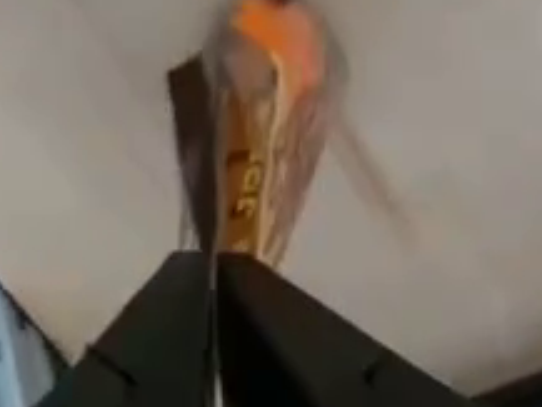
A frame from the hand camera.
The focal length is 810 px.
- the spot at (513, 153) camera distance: 232 millimeters
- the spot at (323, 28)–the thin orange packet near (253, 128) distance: 73 millimeters
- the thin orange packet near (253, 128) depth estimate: 156 millimeters
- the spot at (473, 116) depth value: 228 millimeters
